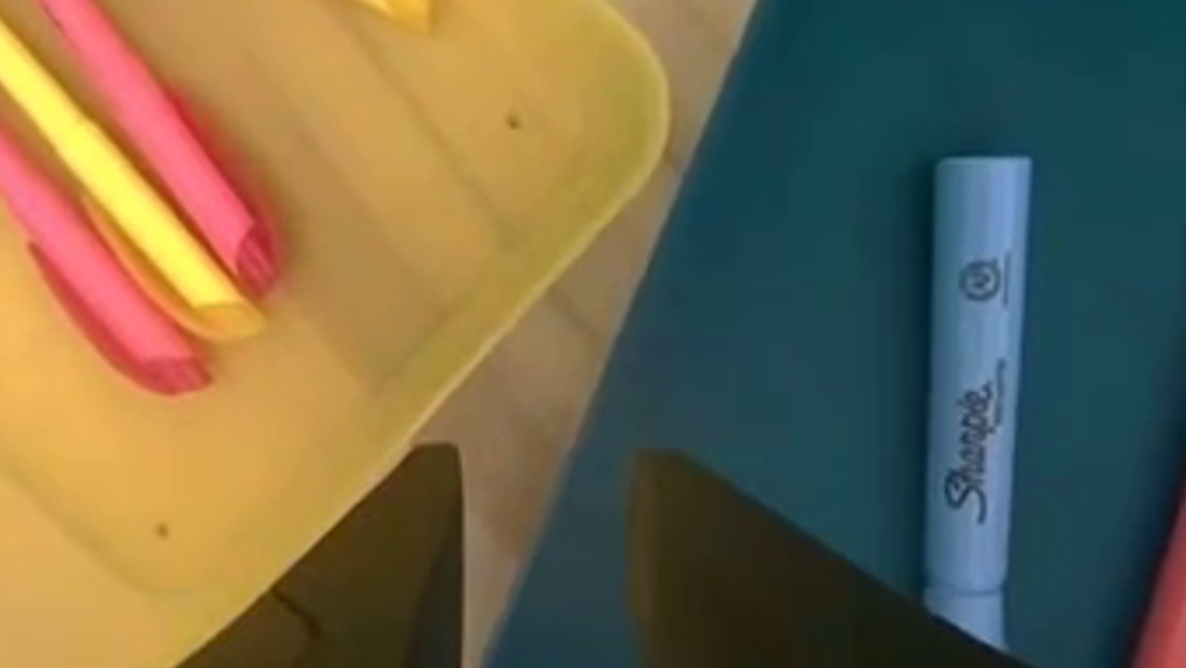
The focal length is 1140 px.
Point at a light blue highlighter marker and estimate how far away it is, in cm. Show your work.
Pixel: (981, 264)
Endpoints: (930, 398), (1017, 402)
Span in pixels = √((1017 − 930)² + (402 − 398)²) = 87 px
Physical span ≈ 1.7 cm
Depth = focal length × physical span ÷ span in pixels = 1140 × 1.7 ÷ 87 = 22.3 cm
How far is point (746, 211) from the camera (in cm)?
25.5
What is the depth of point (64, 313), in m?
0.28
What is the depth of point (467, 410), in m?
0.27
